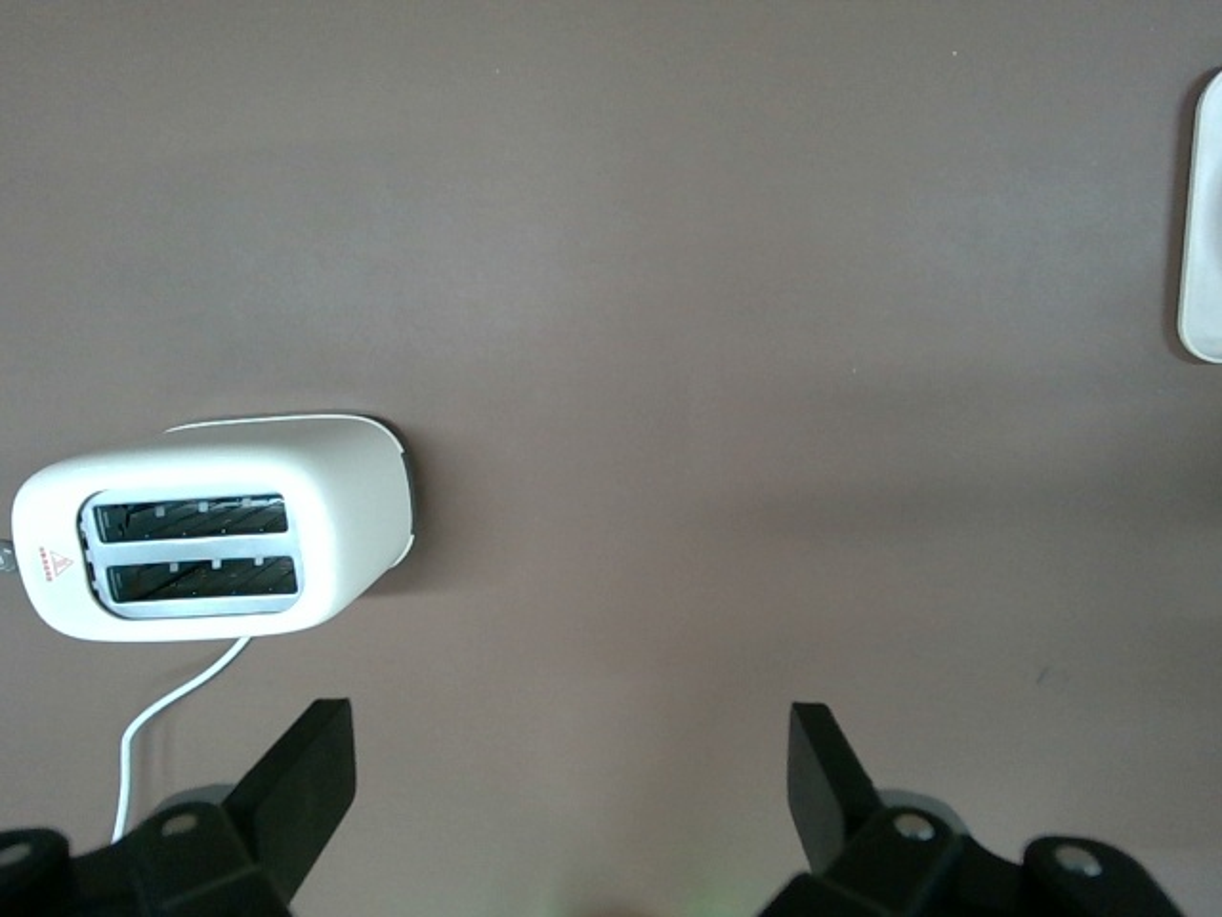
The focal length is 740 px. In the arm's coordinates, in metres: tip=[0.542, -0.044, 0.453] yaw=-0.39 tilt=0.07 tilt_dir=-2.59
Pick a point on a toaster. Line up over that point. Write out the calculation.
Toaster: at (212, 530)
Going straight down, the gripper lands at: (628, 461)
Error right in the picture ≈ -0.278 m
Error up in the picture ≈ -0.023 m
Picture right, in the arm's axes = (cos(yaw), sin(yaw)) = (cos(-0.39), sin(-0.39)) = (0.925, -0.380)
Picture up, in the arm's axes = (-sin(yaw), cos(yaw)) = (0.380, 0.925)
Move = error right × picture right + error up × picture up = -0.278 × (0.925, -0.380) + (-0.023) × (0.380, 0.925) = (-0.266, 0.084) m
Target = tip + move = (0.542, -0.044) + (-0.266, 0.084) = (0.276, 0.040) m
Distance to move = √((-0.266)² + 0.084²) = 0.279 m
Already lined up (within 0.02 m)? 0.279 ≥ 0.02, so no
